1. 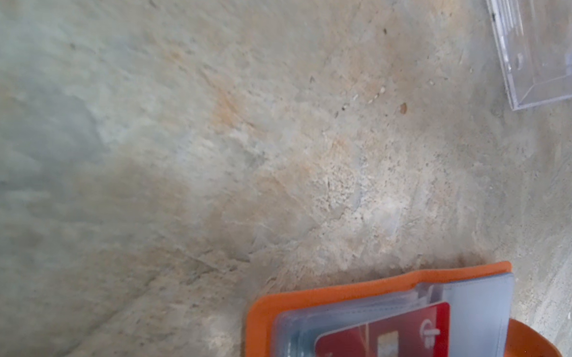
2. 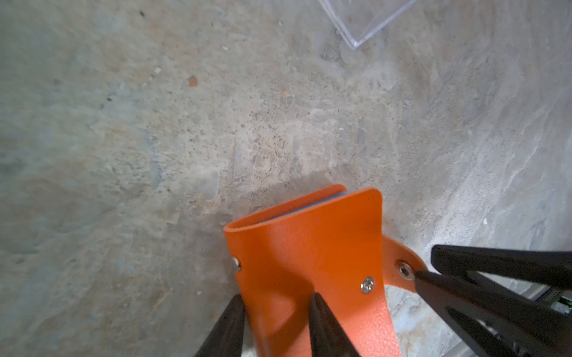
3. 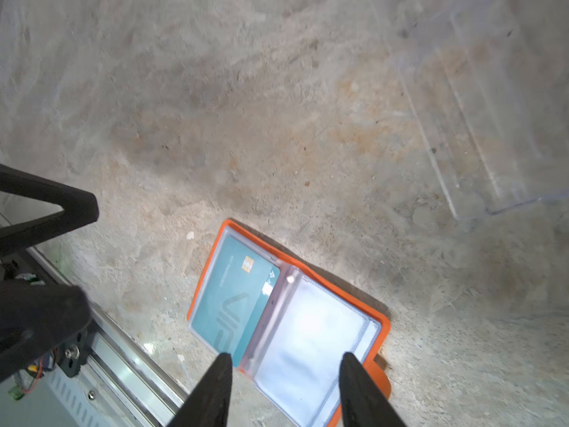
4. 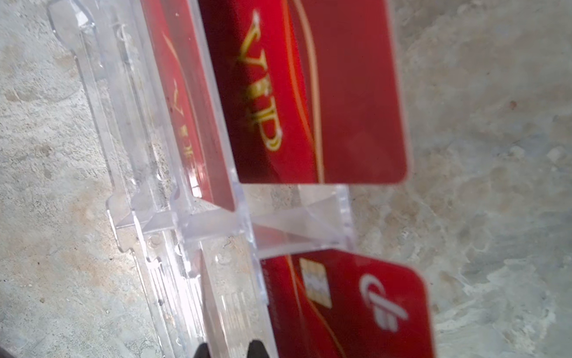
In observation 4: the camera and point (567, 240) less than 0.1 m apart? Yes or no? No.
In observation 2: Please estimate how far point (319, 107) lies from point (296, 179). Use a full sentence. In the real scene, point (319, 107) and point (296, 179) are separated by 0.037 m, point to point.
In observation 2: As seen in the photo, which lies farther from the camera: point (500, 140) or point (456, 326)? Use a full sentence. Between point (500, 140) and point (456, 326), the object deeper in the scene is point (500, 140).
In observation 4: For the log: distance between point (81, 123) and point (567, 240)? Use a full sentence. The direct distance between point (81, 123) and point (567, 240) works out to 0.262 m.
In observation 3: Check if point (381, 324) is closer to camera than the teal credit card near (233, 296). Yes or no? Yes.
